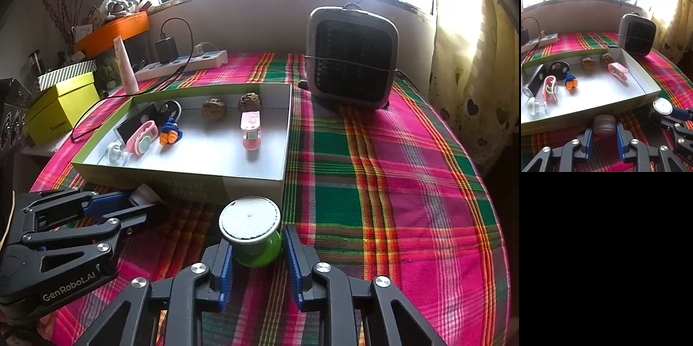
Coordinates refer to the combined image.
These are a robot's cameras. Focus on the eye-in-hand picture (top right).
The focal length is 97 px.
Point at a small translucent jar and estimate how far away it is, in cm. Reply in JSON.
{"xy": [604, 125], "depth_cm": 10.2}
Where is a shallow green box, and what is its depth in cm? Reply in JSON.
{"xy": [557, 125], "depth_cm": 10.4}
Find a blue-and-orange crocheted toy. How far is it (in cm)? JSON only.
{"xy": [570, 81], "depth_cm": 15.4}
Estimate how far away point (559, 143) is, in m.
0.105
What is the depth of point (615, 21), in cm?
45.2
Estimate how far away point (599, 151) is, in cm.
10.8
